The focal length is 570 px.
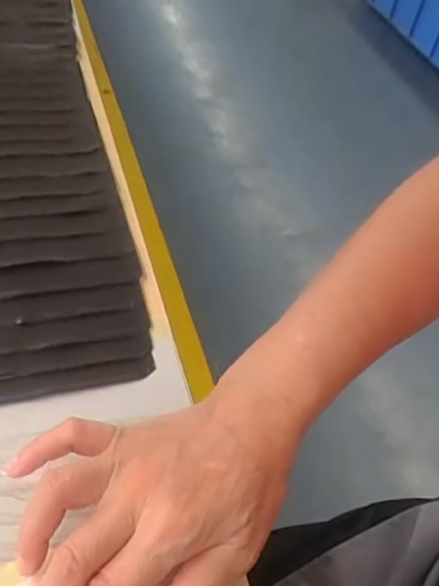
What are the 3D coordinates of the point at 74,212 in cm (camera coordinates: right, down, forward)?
(-11.0, -5.9, 43.4)

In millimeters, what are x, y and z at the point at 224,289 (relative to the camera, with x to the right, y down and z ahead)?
(11, -5, 1594)

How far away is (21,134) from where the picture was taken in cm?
48.5

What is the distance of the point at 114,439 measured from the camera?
0.923ft

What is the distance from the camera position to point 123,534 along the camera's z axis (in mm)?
244

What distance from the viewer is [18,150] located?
473mm

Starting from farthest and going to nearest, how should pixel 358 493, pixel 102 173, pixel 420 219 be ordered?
pixel 358 493 → pixel 102 173 → pixel 420 219

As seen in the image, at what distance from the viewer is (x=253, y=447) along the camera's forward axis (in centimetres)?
27.2

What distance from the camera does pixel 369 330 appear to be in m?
0.335

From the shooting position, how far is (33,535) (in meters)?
0.248

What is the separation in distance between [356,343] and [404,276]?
5.3 centimetres

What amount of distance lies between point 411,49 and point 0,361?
2.223 meters

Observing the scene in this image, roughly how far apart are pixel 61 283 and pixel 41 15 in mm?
374

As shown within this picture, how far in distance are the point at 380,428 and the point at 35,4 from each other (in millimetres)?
982

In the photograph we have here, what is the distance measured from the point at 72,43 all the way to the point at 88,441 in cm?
45.6

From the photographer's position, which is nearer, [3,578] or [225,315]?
[3,578]

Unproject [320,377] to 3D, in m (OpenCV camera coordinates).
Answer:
(0.053, 0.046, 0.306)

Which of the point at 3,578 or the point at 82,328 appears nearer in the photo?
the point at 3,578

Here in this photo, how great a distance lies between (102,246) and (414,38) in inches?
82.61

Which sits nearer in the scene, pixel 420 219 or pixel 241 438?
pixel 241 438

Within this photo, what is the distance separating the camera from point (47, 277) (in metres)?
0.385

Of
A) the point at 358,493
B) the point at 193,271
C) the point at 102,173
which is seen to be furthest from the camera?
the point at 193,271

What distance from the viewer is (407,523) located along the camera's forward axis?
16.70 inches
